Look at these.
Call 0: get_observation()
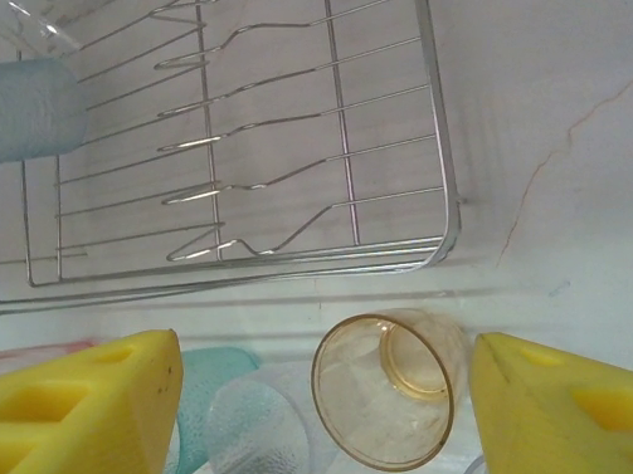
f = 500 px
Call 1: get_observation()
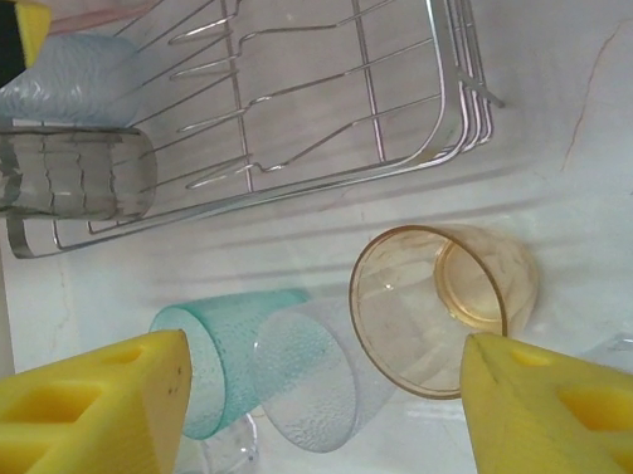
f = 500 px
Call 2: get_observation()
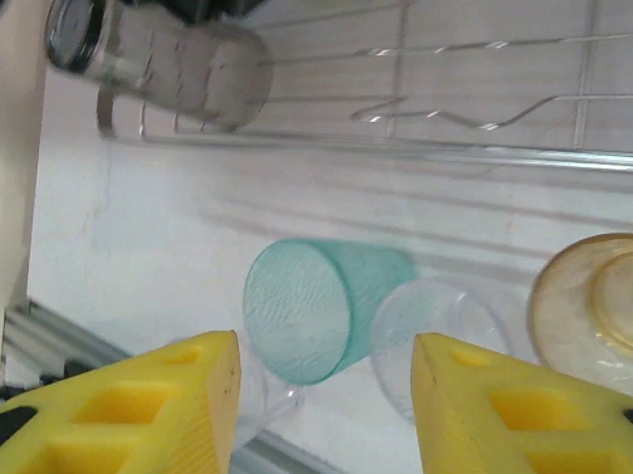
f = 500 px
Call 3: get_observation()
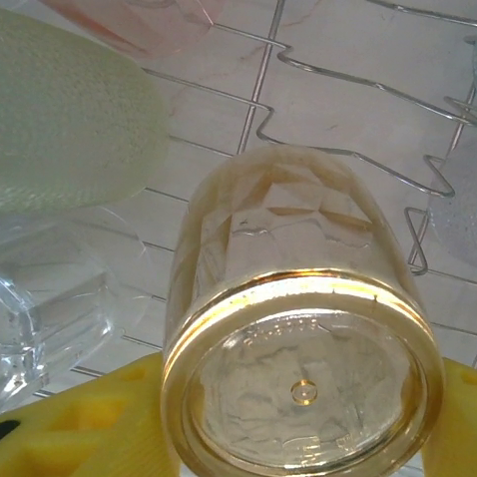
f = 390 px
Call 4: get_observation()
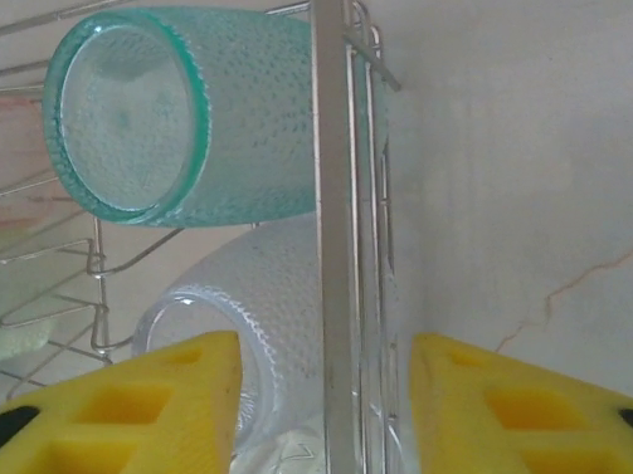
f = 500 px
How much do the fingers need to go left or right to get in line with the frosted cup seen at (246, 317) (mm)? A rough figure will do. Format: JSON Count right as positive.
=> {"right_mm": -22}
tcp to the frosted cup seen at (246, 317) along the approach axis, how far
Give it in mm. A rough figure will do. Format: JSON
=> {"estimate_mm": 36}
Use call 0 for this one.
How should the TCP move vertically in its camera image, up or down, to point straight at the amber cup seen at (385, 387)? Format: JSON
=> {"estimate": "down"}
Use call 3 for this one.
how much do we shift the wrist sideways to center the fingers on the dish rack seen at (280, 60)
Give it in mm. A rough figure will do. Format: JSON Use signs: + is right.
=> {"right_mm": -13}
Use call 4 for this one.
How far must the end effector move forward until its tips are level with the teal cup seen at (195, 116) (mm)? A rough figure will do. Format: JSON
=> {"estimate_mm": 38}
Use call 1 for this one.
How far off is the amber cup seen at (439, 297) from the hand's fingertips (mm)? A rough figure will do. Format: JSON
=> {"estimate_mm": 201}
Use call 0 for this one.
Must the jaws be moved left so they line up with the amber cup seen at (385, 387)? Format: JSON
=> {"estimate": false}
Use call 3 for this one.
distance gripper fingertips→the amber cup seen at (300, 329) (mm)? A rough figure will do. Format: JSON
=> {"estimate_mm": 30}
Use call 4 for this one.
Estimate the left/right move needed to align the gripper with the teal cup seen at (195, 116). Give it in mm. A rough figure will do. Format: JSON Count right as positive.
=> {"right_mm": -30}
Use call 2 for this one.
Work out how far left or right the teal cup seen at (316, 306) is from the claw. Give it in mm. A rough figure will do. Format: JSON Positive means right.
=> {"right_mm": -4}
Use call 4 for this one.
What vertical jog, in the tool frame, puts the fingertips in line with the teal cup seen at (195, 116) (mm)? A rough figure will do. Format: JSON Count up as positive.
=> {"up_mm": 34}
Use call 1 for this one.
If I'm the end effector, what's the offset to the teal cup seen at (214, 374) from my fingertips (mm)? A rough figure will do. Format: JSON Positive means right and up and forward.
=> {"right_mm": -59, "up_mm": -141, "forward_mm": 120}
